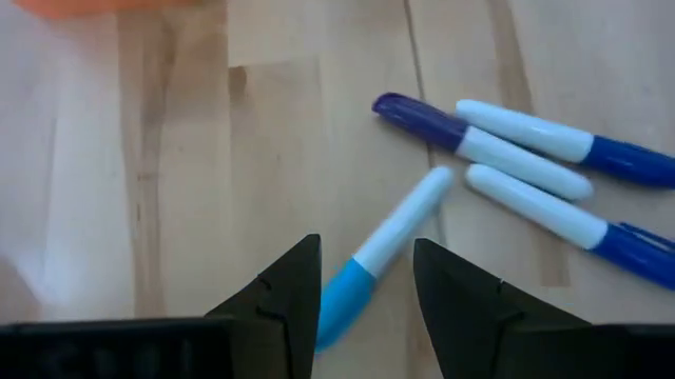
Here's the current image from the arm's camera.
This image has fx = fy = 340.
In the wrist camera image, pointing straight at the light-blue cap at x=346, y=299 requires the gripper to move down.
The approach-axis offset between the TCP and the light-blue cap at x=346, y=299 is 0.4 inches.
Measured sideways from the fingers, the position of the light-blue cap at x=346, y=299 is 0.3 inches left.
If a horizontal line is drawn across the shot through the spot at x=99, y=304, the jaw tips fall above it.
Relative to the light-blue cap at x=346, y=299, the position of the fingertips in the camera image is higher.
